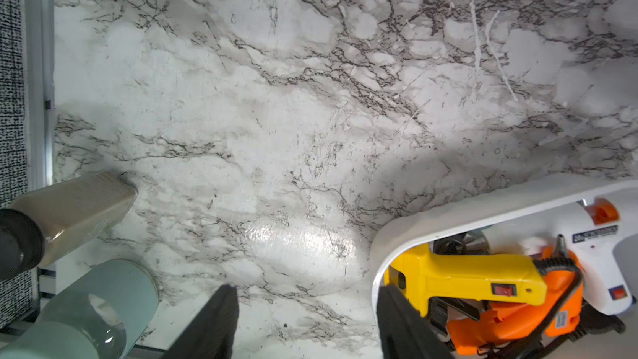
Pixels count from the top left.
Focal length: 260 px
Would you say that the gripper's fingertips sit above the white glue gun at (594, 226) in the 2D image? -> no
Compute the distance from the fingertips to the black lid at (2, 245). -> approx 20.4 centimeters
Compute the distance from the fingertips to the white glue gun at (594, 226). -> approx 23.6 centimeters
